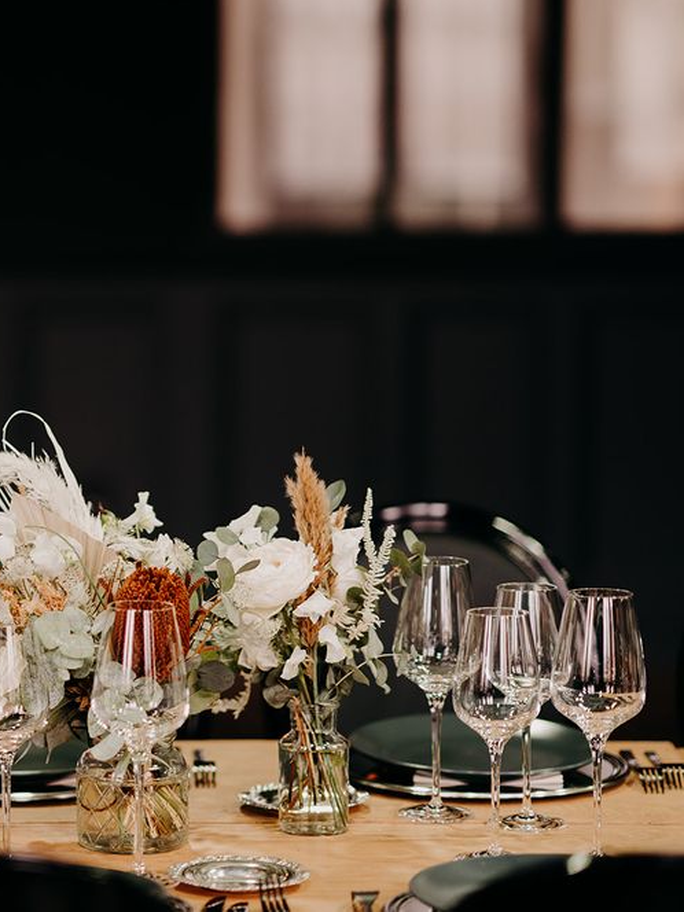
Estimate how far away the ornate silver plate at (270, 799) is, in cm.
267.9
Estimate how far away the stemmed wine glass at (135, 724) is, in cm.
238.3
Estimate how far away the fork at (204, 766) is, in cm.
279.1
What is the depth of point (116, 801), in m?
2.522
